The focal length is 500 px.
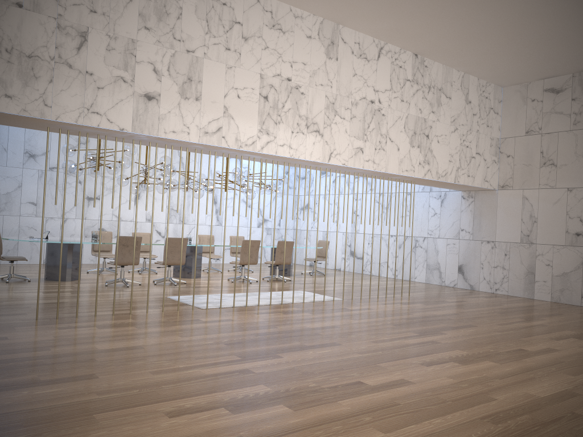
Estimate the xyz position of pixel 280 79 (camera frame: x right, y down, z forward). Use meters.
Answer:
(-0.18, -2.26, 8.25)

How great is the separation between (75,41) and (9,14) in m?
0.74

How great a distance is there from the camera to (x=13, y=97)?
592 cm

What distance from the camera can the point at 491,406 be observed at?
4.03 metres

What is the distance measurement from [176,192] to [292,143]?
817 centimetres

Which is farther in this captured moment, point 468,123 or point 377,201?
point 377,201

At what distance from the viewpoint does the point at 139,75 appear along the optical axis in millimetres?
6829

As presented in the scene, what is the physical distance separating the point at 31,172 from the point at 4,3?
8.30 meters

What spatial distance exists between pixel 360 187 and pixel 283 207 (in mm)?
3438

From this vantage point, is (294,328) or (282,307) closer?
(294,328)

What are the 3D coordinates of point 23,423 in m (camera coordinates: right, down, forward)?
(-1.71, 1.31, 3.23)

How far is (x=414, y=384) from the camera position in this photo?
4492 mm

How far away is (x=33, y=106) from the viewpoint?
606cm

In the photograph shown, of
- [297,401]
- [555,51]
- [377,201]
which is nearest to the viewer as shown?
[297,401]

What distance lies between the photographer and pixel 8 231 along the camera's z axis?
13.0 metres

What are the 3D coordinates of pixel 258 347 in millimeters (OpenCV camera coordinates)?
(-359, 1421, 5539)

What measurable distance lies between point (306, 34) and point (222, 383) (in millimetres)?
6283

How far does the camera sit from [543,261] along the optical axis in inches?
444

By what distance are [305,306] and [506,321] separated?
3.29 metres

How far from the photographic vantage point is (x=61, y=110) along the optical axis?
624 centimetres

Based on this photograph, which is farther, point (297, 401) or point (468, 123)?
point (468, 123)

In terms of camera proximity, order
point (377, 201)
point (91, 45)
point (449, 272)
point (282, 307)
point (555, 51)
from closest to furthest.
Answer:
point (91, 45), point (282, 307), point (555, 51), point (449, 272), point (377, 201)

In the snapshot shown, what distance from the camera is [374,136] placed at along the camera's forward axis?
9.60m
